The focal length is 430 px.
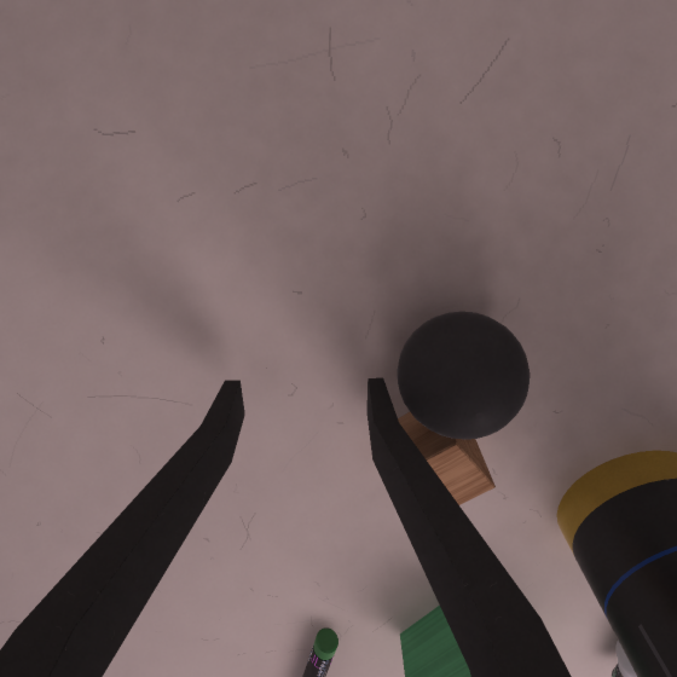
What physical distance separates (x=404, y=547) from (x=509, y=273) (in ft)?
0.469

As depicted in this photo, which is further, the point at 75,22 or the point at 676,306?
the point at 676,306

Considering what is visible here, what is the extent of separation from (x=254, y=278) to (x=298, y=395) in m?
0.049

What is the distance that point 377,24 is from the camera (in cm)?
10.6

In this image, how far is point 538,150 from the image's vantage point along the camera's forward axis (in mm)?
121

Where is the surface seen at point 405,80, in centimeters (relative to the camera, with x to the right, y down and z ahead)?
(1.8, -6.8, 11.2)

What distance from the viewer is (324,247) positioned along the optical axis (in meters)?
0.134

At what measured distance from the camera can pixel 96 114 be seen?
0.116 meters

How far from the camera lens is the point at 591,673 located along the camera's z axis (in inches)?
10.72

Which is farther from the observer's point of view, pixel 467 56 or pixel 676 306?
pixel 676 306

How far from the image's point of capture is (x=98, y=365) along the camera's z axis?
15.5cm

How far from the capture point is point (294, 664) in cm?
26.3

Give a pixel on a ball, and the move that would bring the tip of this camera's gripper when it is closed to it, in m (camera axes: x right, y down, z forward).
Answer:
[463,375], offset (0.045, -0.010, -0.033)

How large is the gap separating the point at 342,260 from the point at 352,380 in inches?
1.84

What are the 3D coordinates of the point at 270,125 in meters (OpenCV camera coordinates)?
(-0.019, -0.059, 0.117)

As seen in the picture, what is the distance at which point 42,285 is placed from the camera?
14.0 centimetres

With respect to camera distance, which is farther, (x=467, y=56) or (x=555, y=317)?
(x=555, y=317)

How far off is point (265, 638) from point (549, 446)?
7.79 inches
